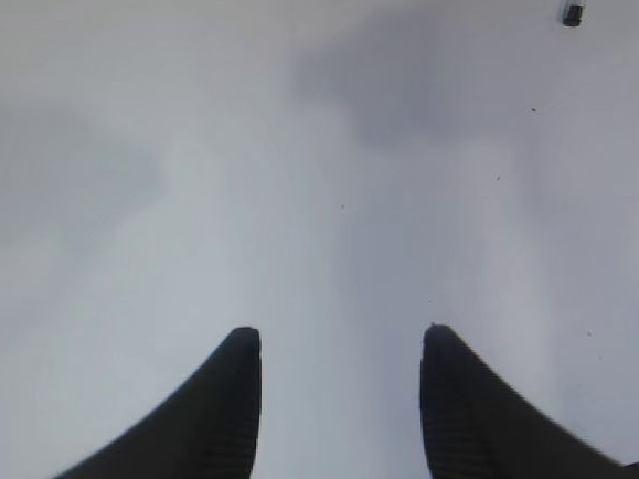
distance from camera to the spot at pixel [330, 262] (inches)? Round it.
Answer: Roughly 11 in from the viewpoint.
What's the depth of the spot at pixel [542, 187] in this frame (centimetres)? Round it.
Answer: Estimated at 29 cm.
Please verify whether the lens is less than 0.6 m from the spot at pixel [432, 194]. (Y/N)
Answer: Y
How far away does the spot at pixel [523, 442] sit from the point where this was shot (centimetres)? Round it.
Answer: Roughly 8 cm from the viewpoint.
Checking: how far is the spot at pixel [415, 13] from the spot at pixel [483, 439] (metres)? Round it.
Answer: The distance is about 0.25 m.
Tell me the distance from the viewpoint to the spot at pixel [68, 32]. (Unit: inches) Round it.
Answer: Its depth is about 10 in.
